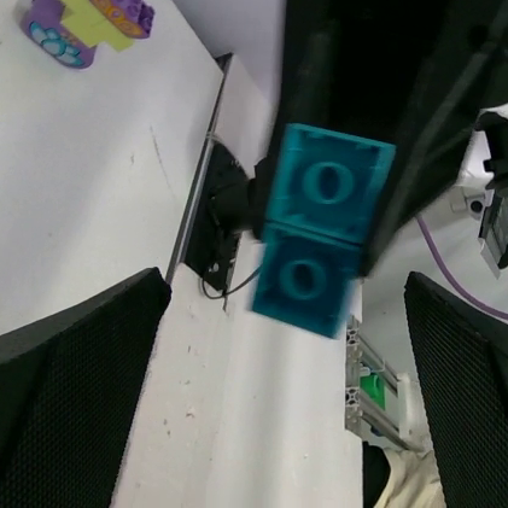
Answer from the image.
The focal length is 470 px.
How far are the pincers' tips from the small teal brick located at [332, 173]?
36 millimetres
